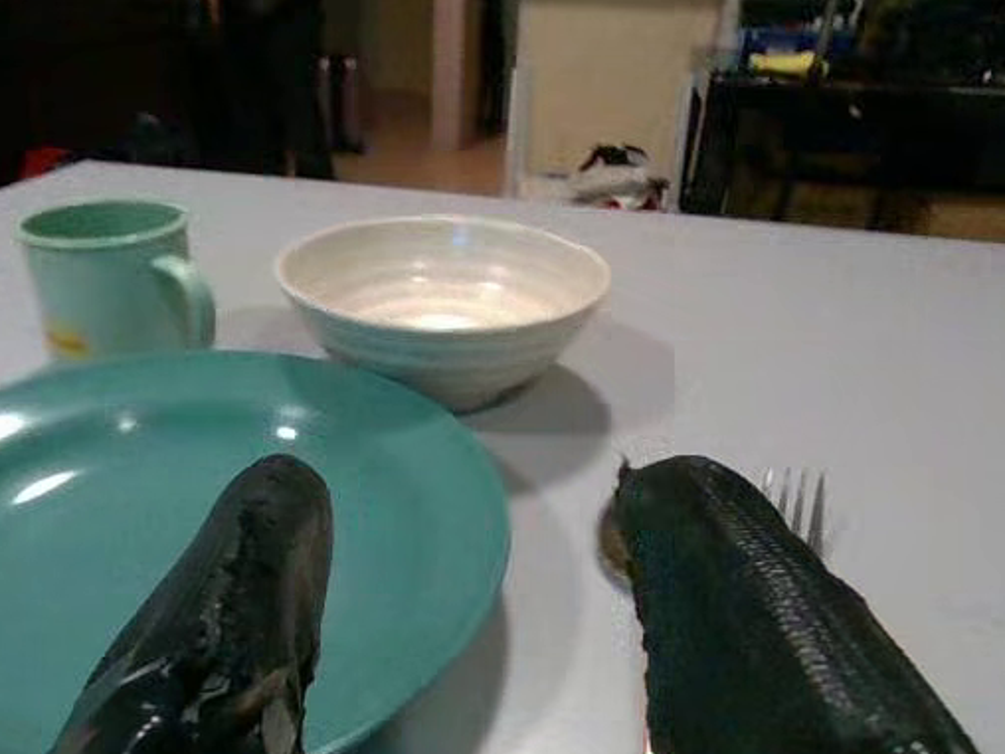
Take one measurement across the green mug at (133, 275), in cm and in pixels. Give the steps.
True span ≈ 7.1 cm
Opposite edges: (35, 285), (196, 269)
Span in pixels = √((196 - 35)² + (285 - 269)²) = 162 px
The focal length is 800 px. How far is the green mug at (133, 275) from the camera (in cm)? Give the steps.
Depth = focal length × true span / span in pixels = 800 × 7.1 / 162 = 35.1 cm
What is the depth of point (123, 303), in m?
0.361
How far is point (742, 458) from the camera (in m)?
0.340
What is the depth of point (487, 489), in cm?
26.5
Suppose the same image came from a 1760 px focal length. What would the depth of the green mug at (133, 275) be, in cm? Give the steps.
Depth = focal length × true span / span in pixels = 1760 × 7.1 / 162 = 77.1 cm
